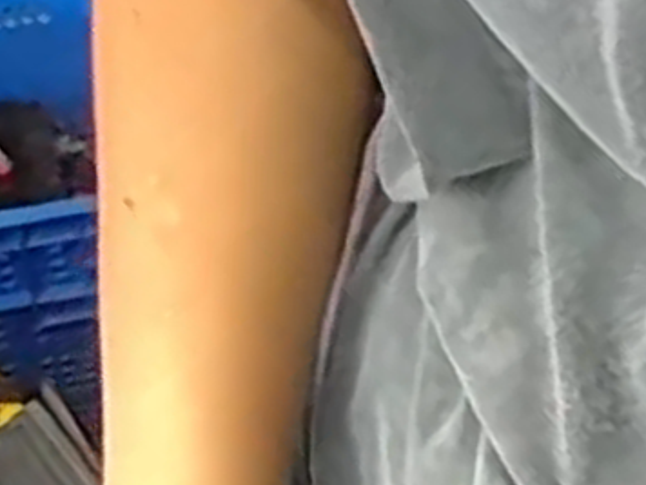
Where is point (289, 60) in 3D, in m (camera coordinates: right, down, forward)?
(-0.009, -0.051, 0.378)

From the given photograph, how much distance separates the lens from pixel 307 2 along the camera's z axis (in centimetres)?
37.7

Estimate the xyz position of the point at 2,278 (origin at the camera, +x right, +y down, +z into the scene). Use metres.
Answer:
(-0.219, 0.025, 0.923)

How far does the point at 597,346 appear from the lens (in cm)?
30.8

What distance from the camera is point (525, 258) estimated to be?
0.340 m

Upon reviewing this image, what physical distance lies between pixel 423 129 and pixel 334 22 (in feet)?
0.217

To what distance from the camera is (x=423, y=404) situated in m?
0.364

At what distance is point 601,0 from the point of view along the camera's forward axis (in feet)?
0.845

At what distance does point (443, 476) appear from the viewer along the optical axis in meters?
0.354

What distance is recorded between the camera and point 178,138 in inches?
14.78

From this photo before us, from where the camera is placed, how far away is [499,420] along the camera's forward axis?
1.052 ft

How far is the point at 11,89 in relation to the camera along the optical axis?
1.240 meters

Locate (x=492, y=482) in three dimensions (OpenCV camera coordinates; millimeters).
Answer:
(41, 58, 337)

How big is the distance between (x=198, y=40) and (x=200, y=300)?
72 mm
